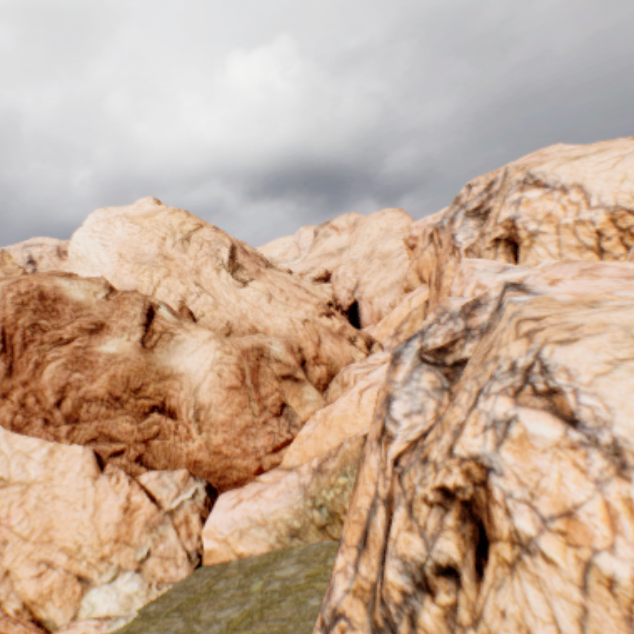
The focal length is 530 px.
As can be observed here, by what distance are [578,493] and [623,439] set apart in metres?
0.97

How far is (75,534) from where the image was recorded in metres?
20.0

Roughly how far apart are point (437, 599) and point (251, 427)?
52.9ft

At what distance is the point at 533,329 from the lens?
10.2 meters

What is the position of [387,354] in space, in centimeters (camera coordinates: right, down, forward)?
(373, 197, 3109)

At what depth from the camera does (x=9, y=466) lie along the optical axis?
21384 mm

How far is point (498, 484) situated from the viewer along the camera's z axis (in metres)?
9.41

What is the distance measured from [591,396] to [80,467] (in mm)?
19932

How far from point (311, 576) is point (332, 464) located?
407cm

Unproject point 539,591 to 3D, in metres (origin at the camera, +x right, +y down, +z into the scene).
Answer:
(3.06, 3.84, 8.59)

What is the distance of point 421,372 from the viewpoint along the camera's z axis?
45.1 feet

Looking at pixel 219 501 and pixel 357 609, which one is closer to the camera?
pixel 357 609

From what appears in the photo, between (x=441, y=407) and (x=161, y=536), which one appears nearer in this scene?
(x=441, y=407)

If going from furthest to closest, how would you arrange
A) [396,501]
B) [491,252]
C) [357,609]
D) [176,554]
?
[491,252]
[176,554]
[357,609]
[396,501]

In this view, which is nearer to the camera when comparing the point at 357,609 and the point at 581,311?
the point at 581,311

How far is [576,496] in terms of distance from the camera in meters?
8.47

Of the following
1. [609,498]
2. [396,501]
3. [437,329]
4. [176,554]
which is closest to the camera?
[609,498]

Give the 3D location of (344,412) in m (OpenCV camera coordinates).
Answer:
(1.07, 4.26, 25.28)

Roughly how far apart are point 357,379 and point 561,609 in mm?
19044

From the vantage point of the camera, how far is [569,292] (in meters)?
11.5

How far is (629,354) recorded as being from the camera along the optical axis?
9.12 metres

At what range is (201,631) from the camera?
15.6 m

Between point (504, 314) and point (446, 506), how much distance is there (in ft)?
12.8
